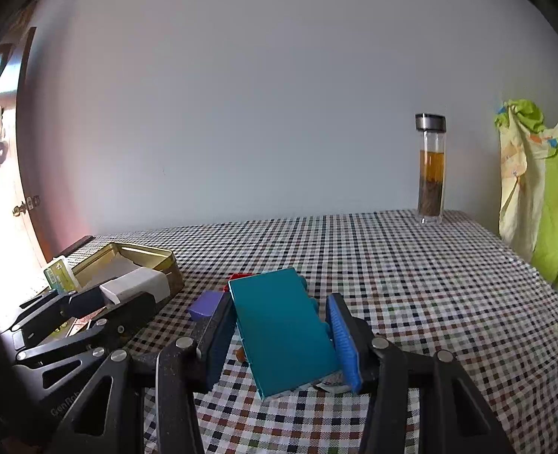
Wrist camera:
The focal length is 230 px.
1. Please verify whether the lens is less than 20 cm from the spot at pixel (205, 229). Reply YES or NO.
NO
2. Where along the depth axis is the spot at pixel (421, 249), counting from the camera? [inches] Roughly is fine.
about 12 in
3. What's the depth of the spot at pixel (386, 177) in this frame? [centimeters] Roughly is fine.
about 44 cm
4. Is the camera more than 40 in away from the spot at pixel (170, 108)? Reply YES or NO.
NO
